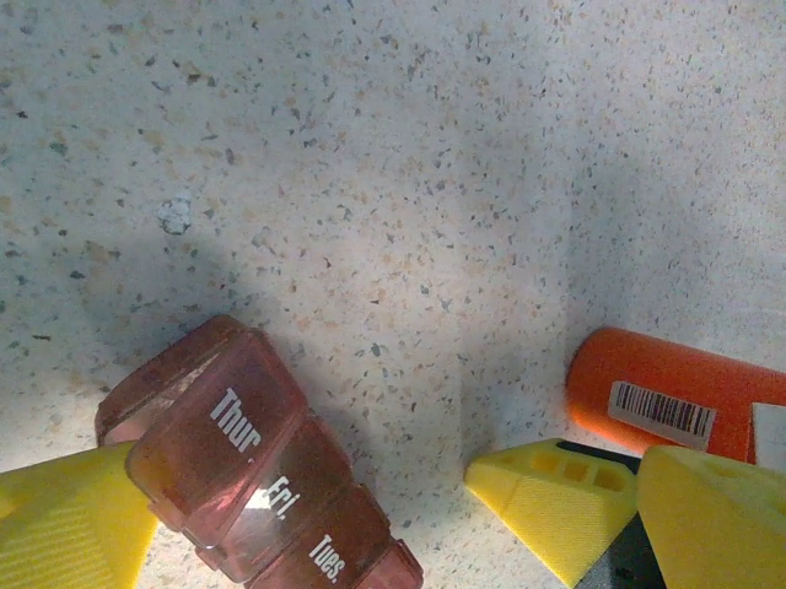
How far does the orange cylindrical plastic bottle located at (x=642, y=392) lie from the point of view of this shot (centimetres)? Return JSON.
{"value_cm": 19.6}
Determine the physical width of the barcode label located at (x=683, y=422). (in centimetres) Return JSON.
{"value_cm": 1.6}
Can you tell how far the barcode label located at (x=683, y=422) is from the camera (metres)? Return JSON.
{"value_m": 0.182}
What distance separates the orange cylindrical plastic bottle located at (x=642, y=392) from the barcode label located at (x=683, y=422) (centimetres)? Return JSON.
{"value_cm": 1.9}
